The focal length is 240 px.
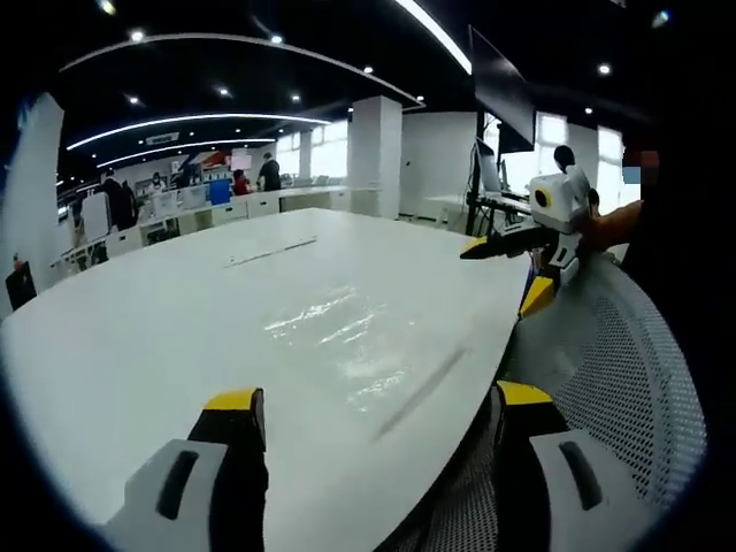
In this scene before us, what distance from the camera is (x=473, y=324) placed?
0.35 meters

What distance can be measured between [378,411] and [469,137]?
5105 millimetres

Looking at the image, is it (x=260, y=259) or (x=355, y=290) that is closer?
(x=355, y=290)

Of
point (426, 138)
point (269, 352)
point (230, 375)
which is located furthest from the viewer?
point (426, 138)

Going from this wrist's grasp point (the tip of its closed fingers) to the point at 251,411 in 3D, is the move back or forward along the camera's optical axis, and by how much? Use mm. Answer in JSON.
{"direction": "back", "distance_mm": 45}

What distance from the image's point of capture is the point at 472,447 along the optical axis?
0.545 feet

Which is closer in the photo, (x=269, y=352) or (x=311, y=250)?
(x=269, y=352)

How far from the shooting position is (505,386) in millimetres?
101

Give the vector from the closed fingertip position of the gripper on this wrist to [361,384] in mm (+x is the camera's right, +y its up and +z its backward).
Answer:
(-13, -63, -118)

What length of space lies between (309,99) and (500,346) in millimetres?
5682

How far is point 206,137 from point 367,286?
20.884 ft

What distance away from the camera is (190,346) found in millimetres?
260

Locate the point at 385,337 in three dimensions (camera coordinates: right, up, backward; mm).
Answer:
(12, -79, -320)

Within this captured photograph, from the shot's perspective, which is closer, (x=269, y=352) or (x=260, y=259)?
(x=269, y=352)

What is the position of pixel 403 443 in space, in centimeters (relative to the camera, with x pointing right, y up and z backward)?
(2.3, -14.3, -17.6)

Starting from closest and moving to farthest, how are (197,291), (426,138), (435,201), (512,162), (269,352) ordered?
(269,352) < (197,291) < (435,201) < (512,162) < (426,138)

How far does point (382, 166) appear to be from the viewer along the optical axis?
414.3cm

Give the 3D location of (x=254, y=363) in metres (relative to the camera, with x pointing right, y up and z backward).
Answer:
(-0.146, -0.103, -0.254)

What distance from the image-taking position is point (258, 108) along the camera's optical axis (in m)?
4.01

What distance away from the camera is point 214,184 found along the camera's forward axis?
2.05 m

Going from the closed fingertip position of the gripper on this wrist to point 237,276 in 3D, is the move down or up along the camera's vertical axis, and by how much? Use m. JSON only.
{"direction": "up", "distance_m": 0.054}

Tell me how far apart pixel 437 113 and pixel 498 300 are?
5294mm

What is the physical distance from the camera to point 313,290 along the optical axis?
1.441 ft

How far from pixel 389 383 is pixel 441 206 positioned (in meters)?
2.23

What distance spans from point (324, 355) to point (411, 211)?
512.6 centimetres

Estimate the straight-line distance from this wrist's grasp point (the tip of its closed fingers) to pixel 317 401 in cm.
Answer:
12.9

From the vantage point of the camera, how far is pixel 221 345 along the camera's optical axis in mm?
275
